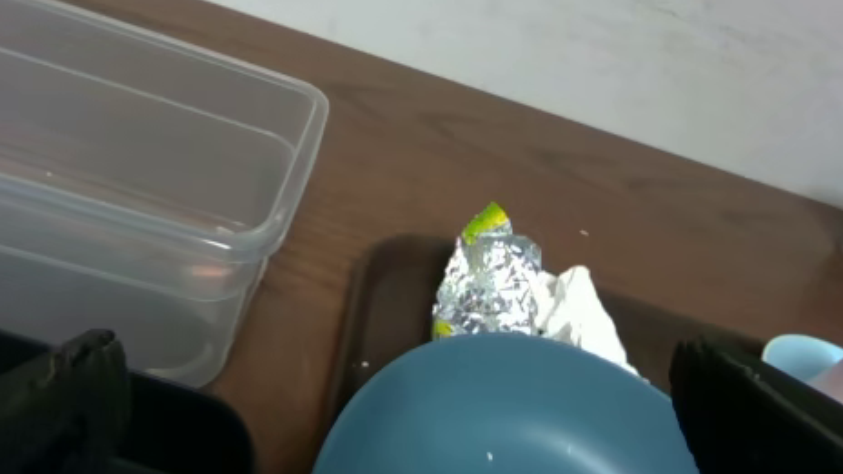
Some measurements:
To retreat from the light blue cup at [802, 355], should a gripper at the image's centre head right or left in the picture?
Left
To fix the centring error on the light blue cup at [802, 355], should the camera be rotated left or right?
Right
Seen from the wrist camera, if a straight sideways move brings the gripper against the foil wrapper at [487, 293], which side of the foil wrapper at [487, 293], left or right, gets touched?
Left
